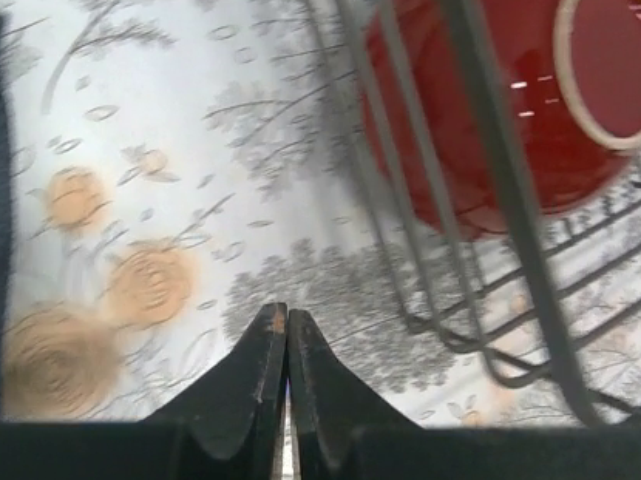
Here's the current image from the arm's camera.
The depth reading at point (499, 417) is 294 millimetres.
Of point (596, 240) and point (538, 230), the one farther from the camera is point (596, 240).
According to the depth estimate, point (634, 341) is 347 millimetres from the camera.
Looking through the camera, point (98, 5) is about 202 millimetres away.
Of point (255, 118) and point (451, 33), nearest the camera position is point (451, 33).
